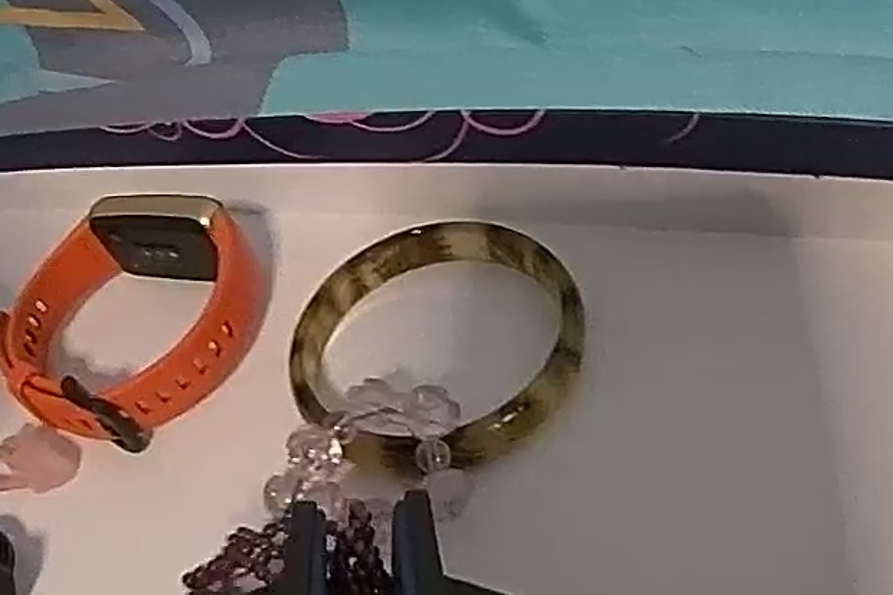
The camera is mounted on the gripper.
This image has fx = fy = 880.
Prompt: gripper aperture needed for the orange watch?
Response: 0.065 meters

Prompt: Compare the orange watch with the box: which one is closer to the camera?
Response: The box

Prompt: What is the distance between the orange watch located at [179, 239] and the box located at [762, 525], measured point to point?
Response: 0.146 meters

